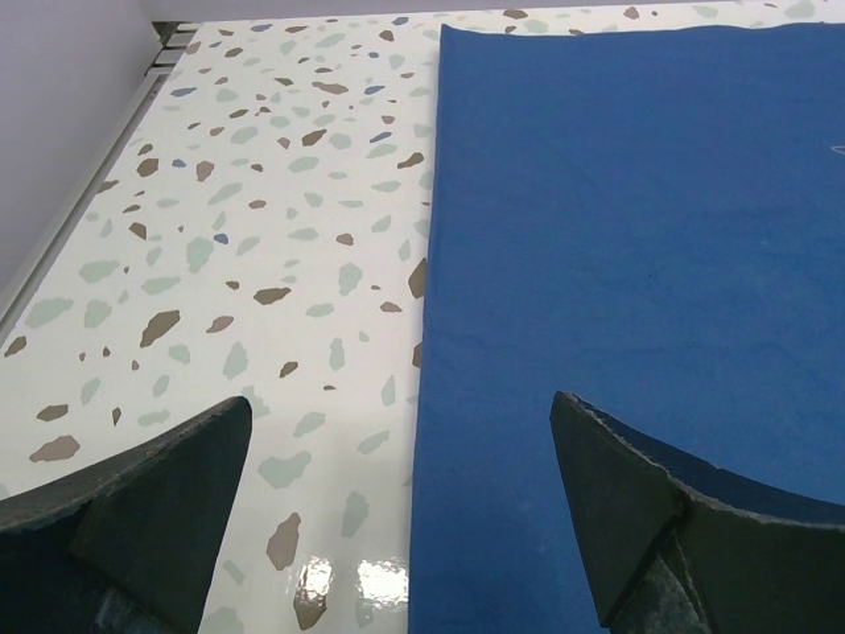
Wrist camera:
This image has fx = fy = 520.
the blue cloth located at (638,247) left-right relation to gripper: right
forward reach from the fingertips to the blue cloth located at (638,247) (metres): 0.125
